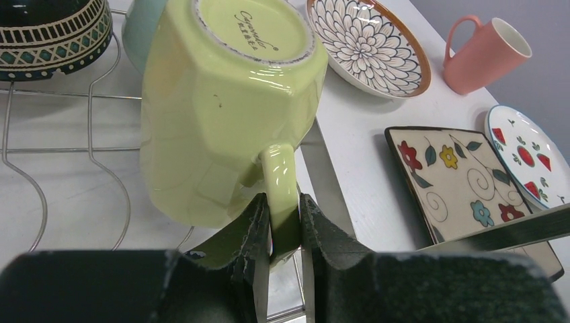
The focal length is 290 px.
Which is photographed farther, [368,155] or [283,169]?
[368,155]

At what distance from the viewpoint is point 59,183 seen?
19.9 centimetres

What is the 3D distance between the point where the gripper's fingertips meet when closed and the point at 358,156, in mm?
202

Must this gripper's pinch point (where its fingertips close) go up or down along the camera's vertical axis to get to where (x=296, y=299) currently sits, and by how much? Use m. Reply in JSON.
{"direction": "down", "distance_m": 0.088}

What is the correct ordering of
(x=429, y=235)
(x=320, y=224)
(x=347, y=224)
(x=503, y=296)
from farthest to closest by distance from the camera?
(x=429, y=235), (x=347, y=224), (x=320, y=224), (x=503, y=296)

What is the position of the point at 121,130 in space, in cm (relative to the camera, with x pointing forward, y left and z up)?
(23.5, 13.6, 2.7)

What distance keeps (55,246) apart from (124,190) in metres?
0.052

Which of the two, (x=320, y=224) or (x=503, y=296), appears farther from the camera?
(x=320, y=224)

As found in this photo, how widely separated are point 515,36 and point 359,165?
1.204 feet

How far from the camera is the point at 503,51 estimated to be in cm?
42.1

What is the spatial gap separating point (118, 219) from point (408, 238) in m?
0.269

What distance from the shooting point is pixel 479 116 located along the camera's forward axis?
500 mm

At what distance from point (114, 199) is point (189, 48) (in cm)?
16.2

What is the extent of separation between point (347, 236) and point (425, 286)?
5.9 centimetres

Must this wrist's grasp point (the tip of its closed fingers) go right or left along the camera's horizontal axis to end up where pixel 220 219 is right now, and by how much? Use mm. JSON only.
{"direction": "left", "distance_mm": 34}

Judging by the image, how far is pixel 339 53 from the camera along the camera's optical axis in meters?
0.398

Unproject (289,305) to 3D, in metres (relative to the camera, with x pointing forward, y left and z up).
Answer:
(0.225, 0.000, -0.109)

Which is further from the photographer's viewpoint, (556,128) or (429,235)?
(556,128)

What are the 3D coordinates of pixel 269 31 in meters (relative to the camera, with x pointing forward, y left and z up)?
(0.110, 0.007, 0.050)

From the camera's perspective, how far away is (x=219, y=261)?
0.225 feet

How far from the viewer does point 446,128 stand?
15.92 inches

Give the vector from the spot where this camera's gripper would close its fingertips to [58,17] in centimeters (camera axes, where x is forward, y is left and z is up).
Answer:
(1.1, 12.7, 10.0)

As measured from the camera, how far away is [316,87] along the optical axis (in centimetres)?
11.4

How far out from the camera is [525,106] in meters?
0.591

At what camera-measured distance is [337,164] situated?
0.312 metres

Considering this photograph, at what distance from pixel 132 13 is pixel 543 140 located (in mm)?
672

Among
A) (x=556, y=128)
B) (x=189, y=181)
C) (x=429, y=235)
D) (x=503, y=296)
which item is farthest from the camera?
(x=556, y=128)
